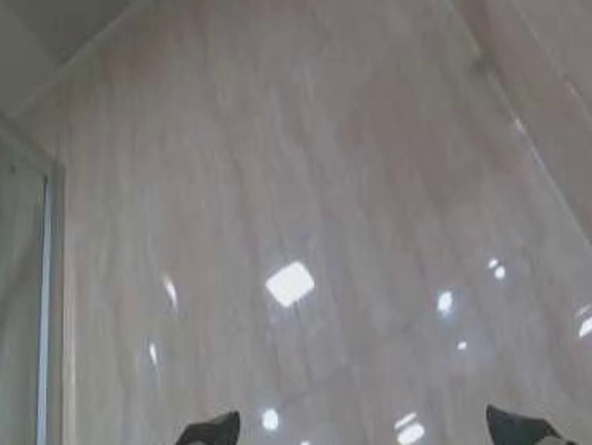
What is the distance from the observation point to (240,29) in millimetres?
1442

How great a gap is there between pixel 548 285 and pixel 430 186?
26.1 cm

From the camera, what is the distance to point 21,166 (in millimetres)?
1428

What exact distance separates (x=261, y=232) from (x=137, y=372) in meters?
0.336

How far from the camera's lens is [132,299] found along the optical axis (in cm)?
119.9

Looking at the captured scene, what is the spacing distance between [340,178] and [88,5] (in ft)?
3.345

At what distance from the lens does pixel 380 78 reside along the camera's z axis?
1.126m

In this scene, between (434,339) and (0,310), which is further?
(0,310)

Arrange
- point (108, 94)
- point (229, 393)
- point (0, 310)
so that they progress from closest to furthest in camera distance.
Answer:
point (229, 393), point (0, 310), point (108, 94)

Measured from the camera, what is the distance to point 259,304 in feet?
3.376

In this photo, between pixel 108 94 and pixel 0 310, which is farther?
pixel 108 94

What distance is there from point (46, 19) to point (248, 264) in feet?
3.307

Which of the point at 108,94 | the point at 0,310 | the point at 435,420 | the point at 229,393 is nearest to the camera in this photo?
the point at 435,420

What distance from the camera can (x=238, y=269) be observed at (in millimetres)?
1091

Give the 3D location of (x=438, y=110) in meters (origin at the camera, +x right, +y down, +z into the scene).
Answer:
(0.284, -0.167, 1.023)

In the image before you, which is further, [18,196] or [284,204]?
[18,196]

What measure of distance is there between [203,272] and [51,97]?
94.3 cm

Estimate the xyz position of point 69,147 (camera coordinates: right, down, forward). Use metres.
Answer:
(-0.659, -0.161, 1.585)

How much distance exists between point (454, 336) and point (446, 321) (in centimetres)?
2.4

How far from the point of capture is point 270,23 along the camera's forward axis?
4.548 feet

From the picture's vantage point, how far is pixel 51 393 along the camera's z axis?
116.1cm

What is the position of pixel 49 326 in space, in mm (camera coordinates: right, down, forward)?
(-575, 185, 1255)

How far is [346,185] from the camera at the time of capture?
1.056 meters
